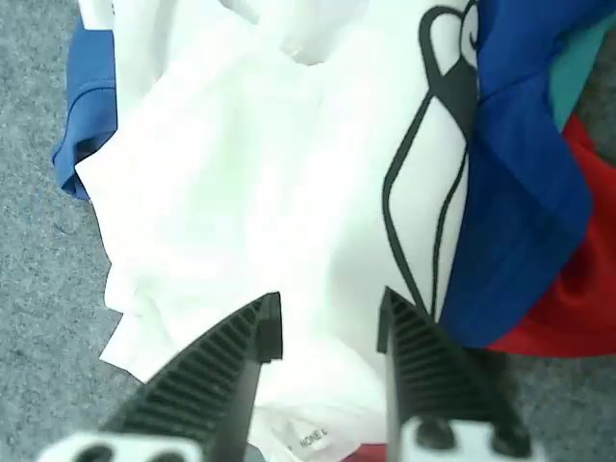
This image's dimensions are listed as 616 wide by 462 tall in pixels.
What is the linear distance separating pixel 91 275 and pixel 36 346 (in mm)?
56

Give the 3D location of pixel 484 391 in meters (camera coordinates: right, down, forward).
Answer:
(0.036, 0.032, 0.087)

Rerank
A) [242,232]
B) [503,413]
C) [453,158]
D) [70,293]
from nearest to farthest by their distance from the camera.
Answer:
[503,413] < [453,158] < [242,232] < [70,293]

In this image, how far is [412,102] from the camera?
148 millimetres

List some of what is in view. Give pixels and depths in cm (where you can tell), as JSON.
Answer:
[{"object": "white shirt", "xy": [261, 173], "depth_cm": 17.5}, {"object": "black line drawing", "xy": [423, 192], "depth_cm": 14.9}, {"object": "small label", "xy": [308, 442]}]

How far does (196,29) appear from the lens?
0.175 m

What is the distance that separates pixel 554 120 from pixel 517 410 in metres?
0.134

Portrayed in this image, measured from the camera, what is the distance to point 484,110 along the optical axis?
15.1 cm

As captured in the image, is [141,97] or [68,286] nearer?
[141,97]

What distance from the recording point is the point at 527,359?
204 mm

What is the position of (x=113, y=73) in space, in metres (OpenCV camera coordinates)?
(-0.088, -0.072, 0.198)

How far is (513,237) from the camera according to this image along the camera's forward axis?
0.159 metres

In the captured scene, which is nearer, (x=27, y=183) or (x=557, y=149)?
(x=557, y=149)

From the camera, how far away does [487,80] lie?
0.492 feet

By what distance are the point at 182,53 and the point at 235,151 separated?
0.151 ft

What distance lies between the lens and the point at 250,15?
17.0 cm

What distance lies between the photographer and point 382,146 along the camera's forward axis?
151 mm

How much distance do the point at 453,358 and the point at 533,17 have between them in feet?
0.398
